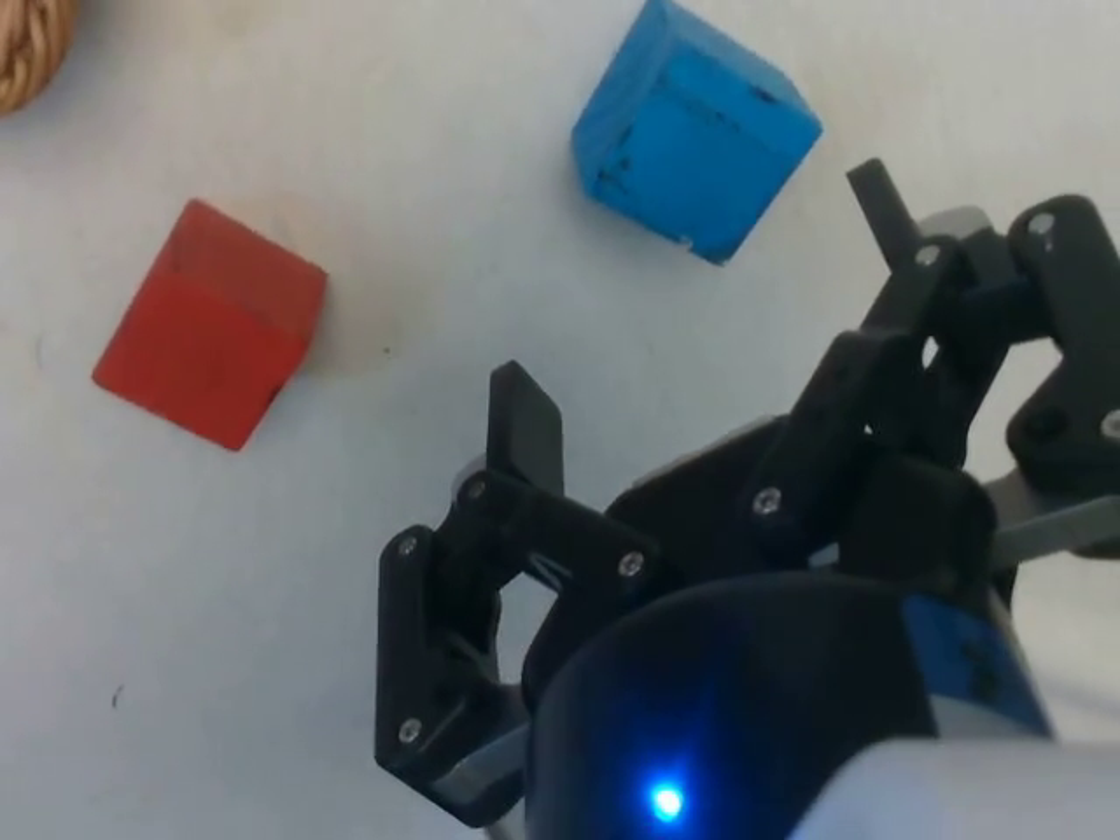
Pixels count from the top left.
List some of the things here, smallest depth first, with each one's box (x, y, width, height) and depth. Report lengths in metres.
blue cube: [572, 0, 250, 264]; 0.293 m
red cube: [93, 201, 234, 249]; 0.314 m

